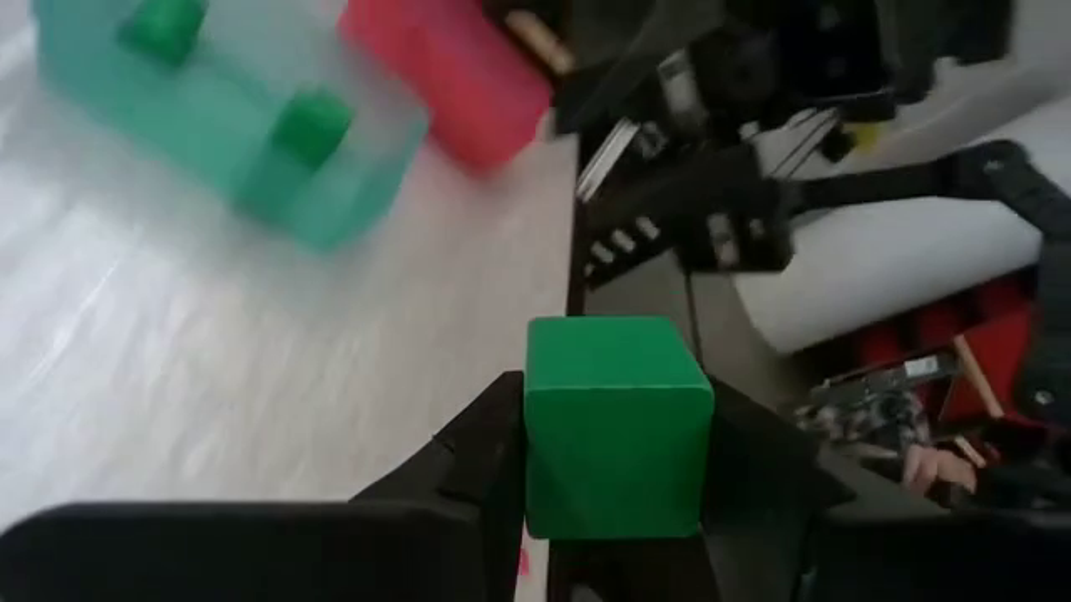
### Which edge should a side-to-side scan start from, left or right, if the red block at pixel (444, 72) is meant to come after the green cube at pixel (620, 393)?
right

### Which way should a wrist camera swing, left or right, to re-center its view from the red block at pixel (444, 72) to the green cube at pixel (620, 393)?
right

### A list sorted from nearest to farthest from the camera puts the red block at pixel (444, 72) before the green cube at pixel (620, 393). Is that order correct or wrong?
wrong

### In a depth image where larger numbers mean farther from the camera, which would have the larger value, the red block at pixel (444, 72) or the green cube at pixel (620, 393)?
the red block

